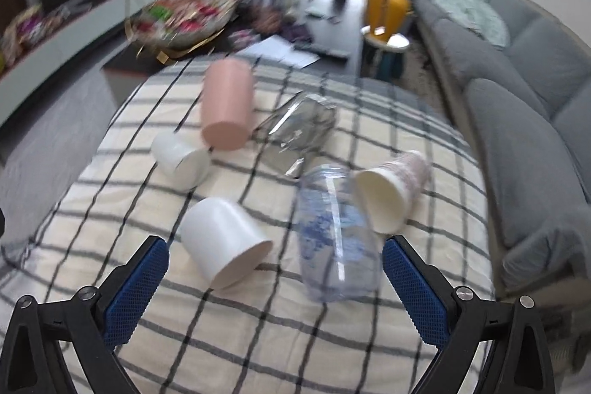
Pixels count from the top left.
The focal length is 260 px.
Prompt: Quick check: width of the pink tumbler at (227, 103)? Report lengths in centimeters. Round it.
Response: 6

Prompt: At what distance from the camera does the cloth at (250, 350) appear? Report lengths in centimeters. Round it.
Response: 19

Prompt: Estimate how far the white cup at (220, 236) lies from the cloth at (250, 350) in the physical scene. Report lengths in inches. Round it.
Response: 4

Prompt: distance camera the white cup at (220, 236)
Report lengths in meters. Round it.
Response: 0.20

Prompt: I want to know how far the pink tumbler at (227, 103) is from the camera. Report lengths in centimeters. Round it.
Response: 29

